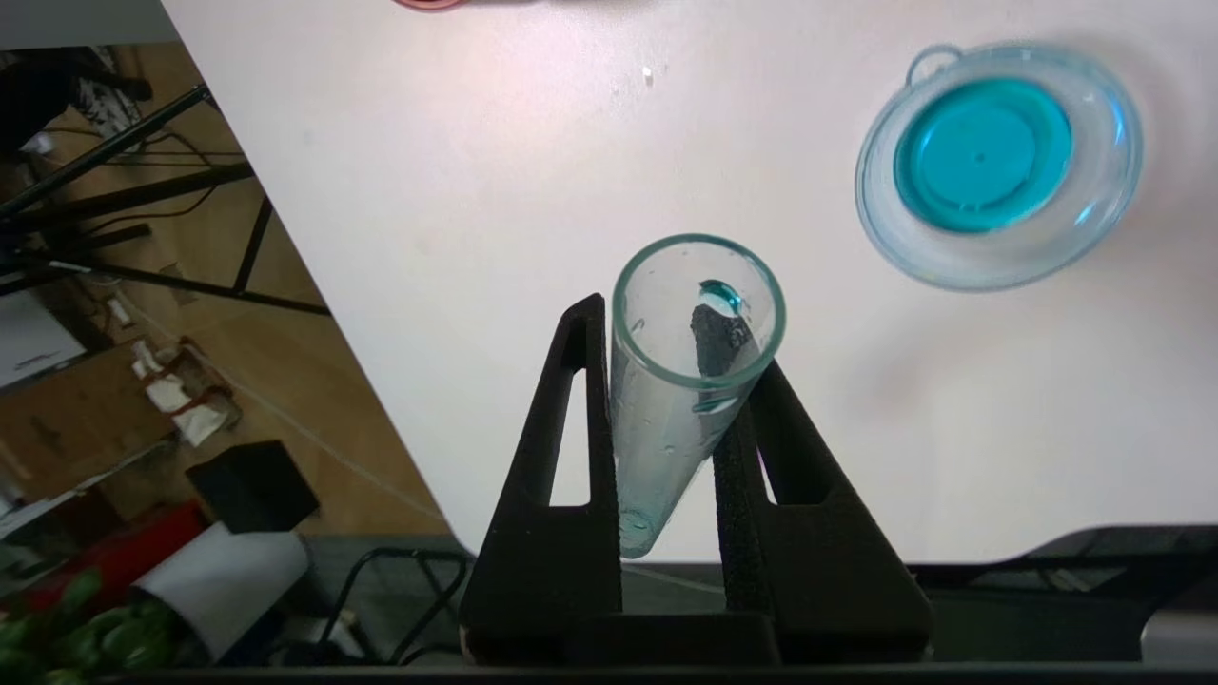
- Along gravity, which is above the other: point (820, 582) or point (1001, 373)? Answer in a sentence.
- Point (820, 582) is higher.
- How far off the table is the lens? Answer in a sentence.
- It's 0.302 m up.
